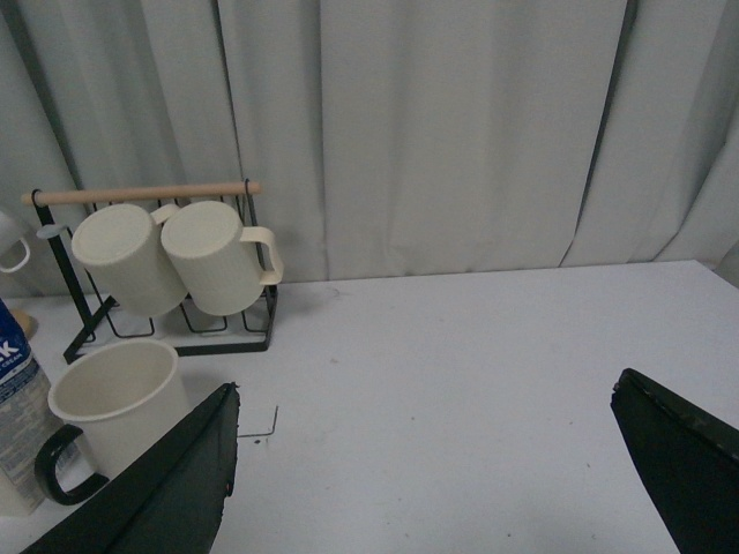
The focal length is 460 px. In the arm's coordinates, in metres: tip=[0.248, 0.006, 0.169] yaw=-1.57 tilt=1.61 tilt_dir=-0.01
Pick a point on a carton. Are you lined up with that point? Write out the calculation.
Carton: at (17, 417)
Going straight down, the gripper lands: below the image
Error right in the image ≈ -0.263 m
Error up in the image ≈ 0.164 m
Image right, in the arm's axes = (cos(yaw), sin(yaw)) = (cos(-1.57), sin(-1.57)) = (0.001, -1.000)
Image up, in the arm's axes = (-sin(yaw), cos(yaw)) = (1.000, 0.001)
Move = error right * image right + error up * image up = -0.263 * (0.001, -1.000) + 0.164 * (1.000, 0.001) = (0.164, 0.263) m
Goal = tip + move = (0.248, 0.006) + (0.164, 0.263) = (0.412, 0.269) m
Distance to move = sqrt(0.164^2 + 0.263^2) = 0.310 m
Lined up (within 0.02 m)? 0.310 >= 0.02, so no
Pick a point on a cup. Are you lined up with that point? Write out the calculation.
Cup: at (113, 399)
Going straight down, the gripper lands: below the image
Error right in the image ≈ -0.239 m
Error up in the image ≈ 0.229 m
Image right, in the arm's axes = (cos(yaw), sin(yaw)) = (cos(-1.57), sin(-1.57)) = (0.001, -1.000)
Image up, in the arm's axes = (-sin(yaw), cos(yaw)) = (1.000, 0.001)
Move = error right * image right + error up * image up = -0.239 * (0.001, -1.000) + 0.229 * (1.000, 0.001) = (0.229, 0.239) m
Goal = tip + move = (0.248, 0.006) + (0.229, 0.239) = (0.477, 0.245) m
Distance to move = sqrt(0.229^2 + 0.239^2) = 0.331 m
Lined up (within 0.02 m)? 0.331 >= 0.02, so no
